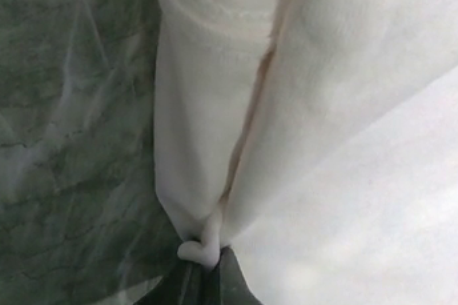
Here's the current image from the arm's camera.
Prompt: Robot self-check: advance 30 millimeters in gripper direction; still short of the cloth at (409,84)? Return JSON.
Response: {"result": false}

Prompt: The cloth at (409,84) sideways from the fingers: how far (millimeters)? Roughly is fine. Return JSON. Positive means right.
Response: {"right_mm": 48}

